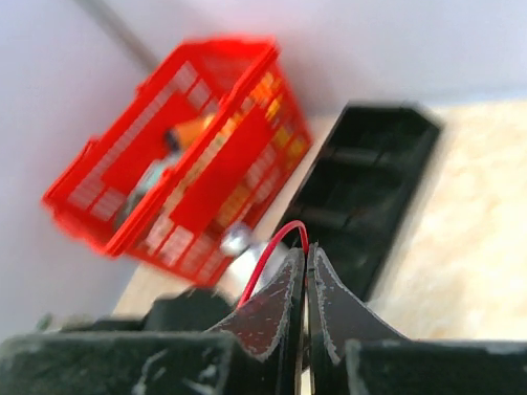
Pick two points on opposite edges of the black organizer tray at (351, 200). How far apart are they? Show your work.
Actual span: about 18.1 cm
Edge pixels: (310, 169), (405, 211)
Apparent span = sqrt((405 - 310)^2 + (211 - 169)^2) = 104 px
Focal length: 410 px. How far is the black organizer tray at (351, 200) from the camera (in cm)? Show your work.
Distance = focal length * actual span / apparent span = 410 * 18.1 / 104 = 71.4 cm
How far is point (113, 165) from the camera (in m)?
0.832
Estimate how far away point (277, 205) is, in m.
0.819
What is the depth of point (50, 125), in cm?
79.9
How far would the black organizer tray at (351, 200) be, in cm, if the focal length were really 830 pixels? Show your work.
Distance = focal length * actual span / apparent span = 830 * 18.1 / 104 = 144.5 cm
